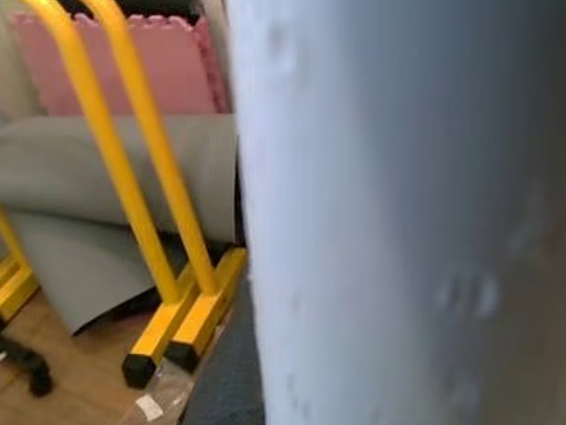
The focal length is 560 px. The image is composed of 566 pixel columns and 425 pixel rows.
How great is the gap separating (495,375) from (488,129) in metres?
0.029

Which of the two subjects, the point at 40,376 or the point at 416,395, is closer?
the point at 416,395

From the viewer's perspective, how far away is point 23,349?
1.112m

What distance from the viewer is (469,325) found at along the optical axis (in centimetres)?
6.4

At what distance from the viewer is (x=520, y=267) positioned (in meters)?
0.063

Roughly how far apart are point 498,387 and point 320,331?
2.2 centimetres

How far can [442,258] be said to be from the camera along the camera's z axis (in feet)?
0.207

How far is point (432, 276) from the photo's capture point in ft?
0.209

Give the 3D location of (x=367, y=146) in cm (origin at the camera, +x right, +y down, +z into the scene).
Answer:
(0.9, -0.7, 6.2)

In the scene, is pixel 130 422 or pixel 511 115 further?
pixel 130 422

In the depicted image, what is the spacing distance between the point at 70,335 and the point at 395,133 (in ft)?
3.892

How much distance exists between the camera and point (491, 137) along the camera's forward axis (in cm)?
6.0

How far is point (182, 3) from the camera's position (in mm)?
1100

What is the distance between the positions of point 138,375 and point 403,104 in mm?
1086

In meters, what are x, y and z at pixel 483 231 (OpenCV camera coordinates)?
(0.022, 0.002, 0.062)

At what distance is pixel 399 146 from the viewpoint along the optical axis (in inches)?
2.40

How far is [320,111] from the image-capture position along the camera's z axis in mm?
62

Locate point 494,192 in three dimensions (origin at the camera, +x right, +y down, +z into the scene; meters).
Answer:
(0.023, -0.002, 0.061)

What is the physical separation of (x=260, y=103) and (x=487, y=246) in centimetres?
3.1

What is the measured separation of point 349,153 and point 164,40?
1.141 meters

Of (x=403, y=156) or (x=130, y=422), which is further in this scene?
(x=130, y=422)
